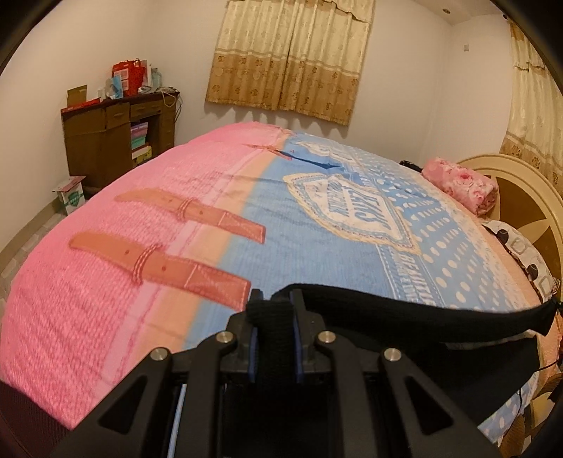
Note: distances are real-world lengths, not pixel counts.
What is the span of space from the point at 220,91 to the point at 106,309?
2.277 m

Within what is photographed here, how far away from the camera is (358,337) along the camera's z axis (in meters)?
0.121

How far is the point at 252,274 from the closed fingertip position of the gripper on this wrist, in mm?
136

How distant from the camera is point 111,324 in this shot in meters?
0.159

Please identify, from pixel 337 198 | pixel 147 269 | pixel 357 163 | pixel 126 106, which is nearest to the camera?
pixel 147 269

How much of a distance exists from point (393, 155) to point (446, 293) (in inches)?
89.56

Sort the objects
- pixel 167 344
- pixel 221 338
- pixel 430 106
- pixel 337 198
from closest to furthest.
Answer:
pixel 221 338, pixel 167 344, pixel 337 198, pixel 430 106

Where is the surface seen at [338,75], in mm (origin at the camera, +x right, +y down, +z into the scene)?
(621, -1616, 1585)

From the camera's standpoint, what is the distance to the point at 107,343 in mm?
145

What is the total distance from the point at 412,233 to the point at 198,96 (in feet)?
7.782

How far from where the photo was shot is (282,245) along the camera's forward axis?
1.055 feet

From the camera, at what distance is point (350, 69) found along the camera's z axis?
60.01 inches

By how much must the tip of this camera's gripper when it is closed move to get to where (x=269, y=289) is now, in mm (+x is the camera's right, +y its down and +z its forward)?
(-6, 24, 122)

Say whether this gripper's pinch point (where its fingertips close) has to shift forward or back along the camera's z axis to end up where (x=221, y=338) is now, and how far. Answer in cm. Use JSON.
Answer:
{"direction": "back", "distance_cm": 5.6}

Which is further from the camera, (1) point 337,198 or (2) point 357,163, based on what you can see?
(2) point 357,163

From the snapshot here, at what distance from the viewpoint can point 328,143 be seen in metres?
1.161

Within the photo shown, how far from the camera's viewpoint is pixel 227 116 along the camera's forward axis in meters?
1.969

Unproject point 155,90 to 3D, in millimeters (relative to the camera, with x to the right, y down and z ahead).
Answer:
(-1187, -1486, 1496)

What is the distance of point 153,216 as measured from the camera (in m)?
0.279

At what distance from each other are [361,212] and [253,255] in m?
0.303

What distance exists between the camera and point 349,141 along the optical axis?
203.9 cm

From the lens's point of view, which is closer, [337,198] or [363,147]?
[337,198]

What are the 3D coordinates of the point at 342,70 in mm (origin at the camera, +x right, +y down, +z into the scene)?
(662, -1661, 1547)

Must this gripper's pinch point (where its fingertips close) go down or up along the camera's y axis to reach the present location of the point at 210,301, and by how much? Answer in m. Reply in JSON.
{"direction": "down", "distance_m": 0.031}

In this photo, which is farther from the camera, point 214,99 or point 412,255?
point 214,99

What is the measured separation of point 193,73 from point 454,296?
2633 mm

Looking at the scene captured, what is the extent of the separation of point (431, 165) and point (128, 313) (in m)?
1.712
